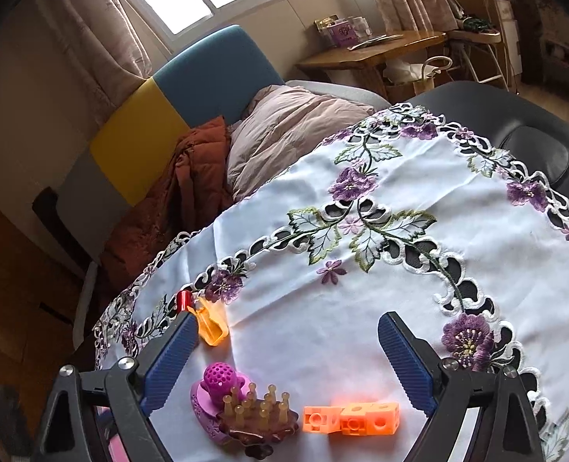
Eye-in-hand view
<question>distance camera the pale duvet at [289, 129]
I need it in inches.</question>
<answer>approximately 18.9 in</answer>
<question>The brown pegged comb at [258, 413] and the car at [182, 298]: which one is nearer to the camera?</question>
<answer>the brown pegged comb</answer>
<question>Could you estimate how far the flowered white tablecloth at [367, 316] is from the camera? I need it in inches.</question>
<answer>approximately 7.4 in</answer>
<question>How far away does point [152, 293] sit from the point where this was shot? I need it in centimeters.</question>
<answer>approximately 36.8 cm</answer>
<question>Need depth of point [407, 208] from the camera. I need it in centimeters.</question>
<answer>approximately 23.2 cm</answer>
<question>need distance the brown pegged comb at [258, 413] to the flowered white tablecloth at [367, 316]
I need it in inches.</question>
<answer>approximately 4.7 in</answer>
